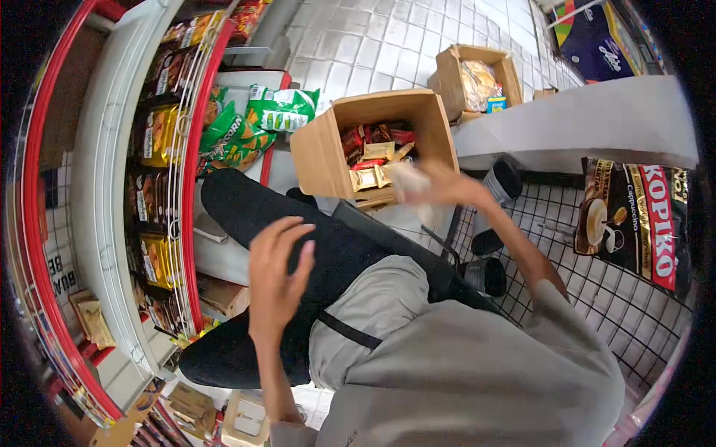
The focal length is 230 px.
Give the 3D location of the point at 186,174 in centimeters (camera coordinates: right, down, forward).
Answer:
(-39.1, -11.0, 41.5)

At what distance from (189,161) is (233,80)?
1.915 ft

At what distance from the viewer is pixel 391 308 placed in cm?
39.6

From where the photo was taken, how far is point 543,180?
18.94 inches

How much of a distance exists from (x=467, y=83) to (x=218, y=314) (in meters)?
1.354

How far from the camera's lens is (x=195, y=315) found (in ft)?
1.615

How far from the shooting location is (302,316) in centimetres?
49.0

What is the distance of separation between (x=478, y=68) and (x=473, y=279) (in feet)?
2.742

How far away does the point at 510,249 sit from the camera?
0.334 meters

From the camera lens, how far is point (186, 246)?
452 mm

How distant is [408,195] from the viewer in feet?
1.403

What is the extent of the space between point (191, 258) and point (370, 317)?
1.515 feet

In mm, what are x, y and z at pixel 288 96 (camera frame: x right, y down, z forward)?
(-237, -443, 696)

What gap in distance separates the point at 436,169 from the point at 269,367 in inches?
17.96

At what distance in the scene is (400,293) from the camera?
1.346ft

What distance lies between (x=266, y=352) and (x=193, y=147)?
458 mm

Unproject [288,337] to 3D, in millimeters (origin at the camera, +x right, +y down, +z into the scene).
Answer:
(-166, 281, 492)

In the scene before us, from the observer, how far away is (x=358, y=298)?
43.4 centimetres

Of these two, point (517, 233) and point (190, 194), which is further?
point (190, 194)
